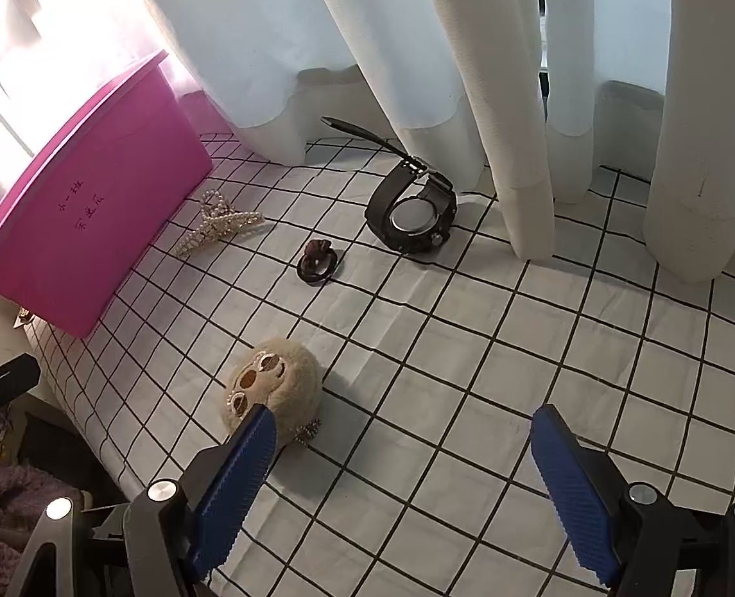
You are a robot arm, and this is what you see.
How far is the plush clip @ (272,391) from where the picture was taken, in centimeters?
about 23.2 cm

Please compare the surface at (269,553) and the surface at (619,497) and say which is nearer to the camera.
the surface at (619,497)

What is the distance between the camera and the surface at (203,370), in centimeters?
about 31.3 cm

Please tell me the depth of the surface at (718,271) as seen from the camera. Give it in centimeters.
about 19.6 cm

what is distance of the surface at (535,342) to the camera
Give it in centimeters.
about 23.3 cm

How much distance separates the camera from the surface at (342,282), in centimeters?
about 31.0 cm

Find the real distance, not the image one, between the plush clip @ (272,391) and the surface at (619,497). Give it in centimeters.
about 20.2 cm

